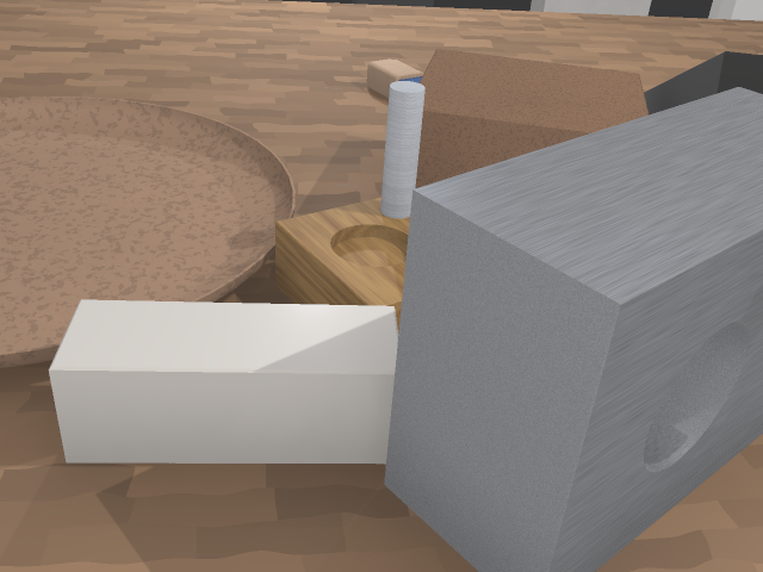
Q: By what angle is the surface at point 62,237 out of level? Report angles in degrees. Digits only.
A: 0
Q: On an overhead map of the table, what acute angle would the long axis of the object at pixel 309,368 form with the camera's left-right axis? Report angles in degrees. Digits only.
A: 4
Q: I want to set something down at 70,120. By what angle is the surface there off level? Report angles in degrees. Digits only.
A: 26
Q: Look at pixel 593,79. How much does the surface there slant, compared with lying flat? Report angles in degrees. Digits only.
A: 0
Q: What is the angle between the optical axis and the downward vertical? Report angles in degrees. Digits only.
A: 58
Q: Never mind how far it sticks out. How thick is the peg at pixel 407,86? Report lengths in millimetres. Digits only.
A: 15
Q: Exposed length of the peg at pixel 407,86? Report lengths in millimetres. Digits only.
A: 59
